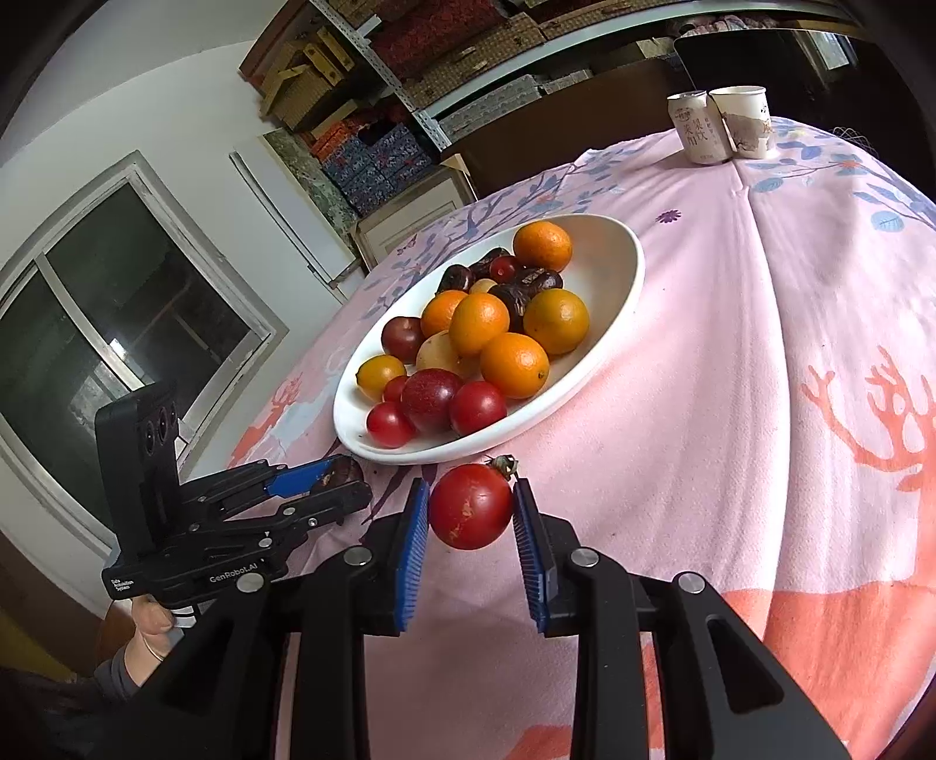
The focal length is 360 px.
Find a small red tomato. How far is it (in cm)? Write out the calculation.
Position in the image: (472, 500)
Endpoints: (470, 464), (470, 549)
Span in the image = 549 - 464 = 85 px
Physical span: about 2.9 cm
Depth = focal length * physical span / span in the image = 360 * 2.9 / 85 = 12.3 cm
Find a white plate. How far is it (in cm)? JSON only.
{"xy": [602, 273], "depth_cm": 22.8}
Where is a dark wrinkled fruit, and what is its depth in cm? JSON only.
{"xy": [515, 296], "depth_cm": 22.4}
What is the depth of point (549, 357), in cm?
21.0
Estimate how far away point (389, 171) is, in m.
1.333
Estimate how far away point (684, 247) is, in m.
0.217
